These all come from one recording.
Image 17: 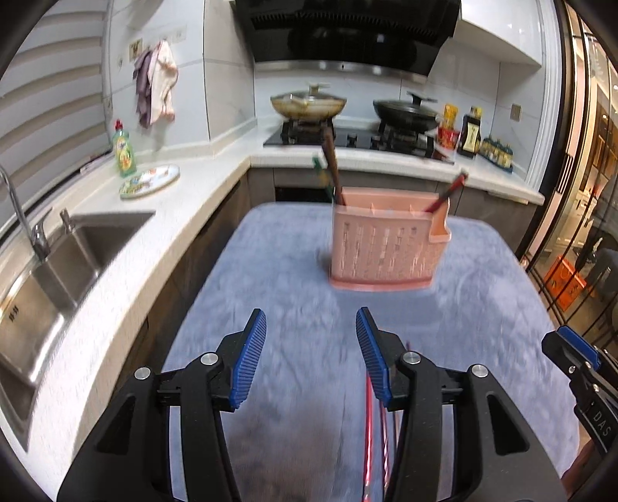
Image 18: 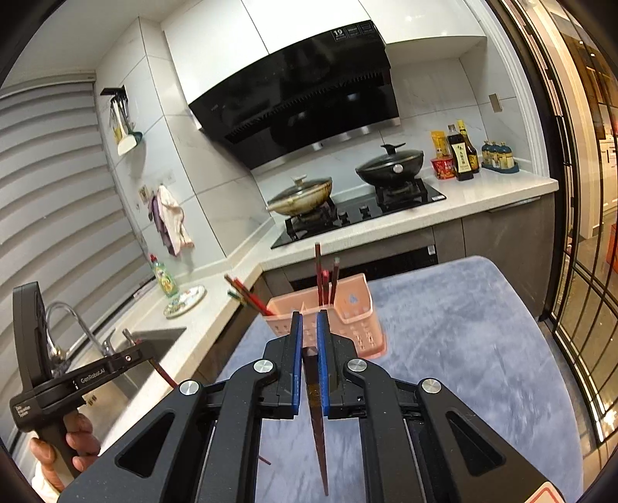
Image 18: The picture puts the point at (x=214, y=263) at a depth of 100.7 cm.
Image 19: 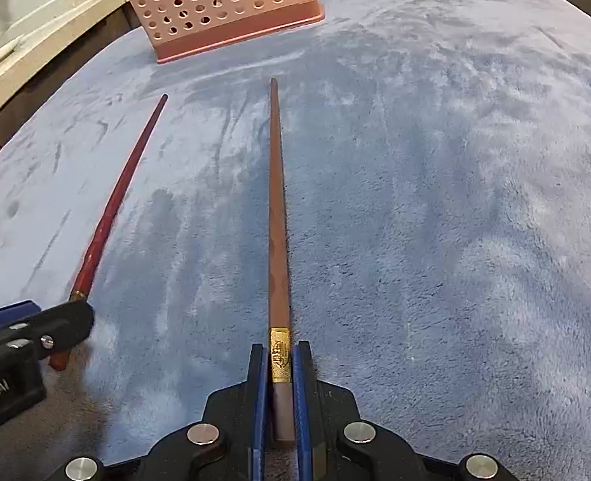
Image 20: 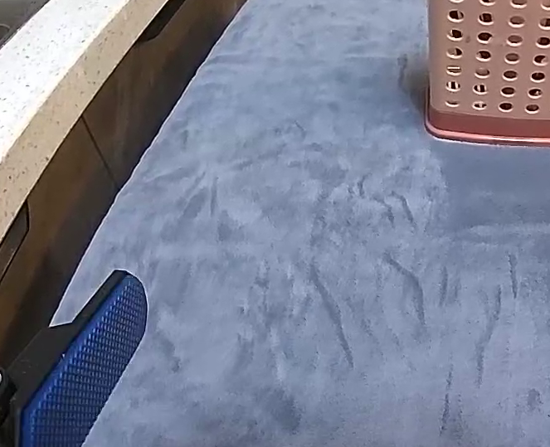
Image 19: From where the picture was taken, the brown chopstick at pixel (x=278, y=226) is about 16.7 cm away.
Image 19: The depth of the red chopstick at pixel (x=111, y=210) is 21.2 cm.
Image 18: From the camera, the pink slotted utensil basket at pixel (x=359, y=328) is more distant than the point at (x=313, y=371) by 27.2 cm.
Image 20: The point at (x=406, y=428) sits 24.2 cm from the camera.
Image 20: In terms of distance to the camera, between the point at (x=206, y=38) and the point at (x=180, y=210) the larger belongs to the point at (x=206, y=38).
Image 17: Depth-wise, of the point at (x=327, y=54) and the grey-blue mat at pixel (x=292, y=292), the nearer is the grey-blue mat at pixel (x=292, y=292).
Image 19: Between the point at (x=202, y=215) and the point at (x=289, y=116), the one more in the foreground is the point at (x=202, y=215).
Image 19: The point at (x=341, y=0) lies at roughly 38.3 cm from the camera.
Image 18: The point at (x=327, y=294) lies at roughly 34.7 cm from the camera.
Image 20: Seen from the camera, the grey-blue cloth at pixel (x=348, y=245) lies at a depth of 31.7 cm.
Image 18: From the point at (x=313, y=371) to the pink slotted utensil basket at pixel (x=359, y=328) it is 29.0 cm.
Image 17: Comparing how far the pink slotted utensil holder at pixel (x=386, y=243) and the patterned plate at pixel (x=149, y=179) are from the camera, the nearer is the pink slotted utensil holder.
